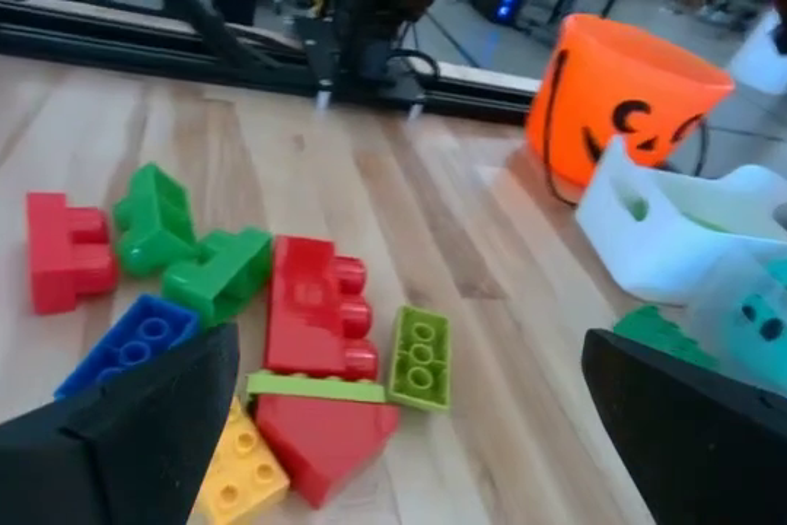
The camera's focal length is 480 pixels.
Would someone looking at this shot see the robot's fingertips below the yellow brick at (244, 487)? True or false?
false
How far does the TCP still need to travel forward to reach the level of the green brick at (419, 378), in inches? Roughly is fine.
5 inches
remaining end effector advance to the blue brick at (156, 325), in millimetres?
113 millimetres
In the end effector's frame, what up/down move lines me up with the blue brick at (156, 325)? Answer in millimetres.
55 millimetres down
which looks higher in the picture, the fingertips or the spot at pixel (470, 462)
the fingertips
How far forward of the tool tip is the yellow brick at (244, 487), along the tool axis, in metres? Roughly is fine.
0.05 metres
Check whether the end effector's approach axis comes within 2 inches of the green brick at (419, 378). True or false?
false
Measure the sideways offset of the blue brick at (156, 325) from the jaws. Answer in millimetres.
116 millimetres to the left
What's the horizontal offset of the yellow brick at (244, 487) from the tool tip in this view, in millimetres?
61 millimetres to the left
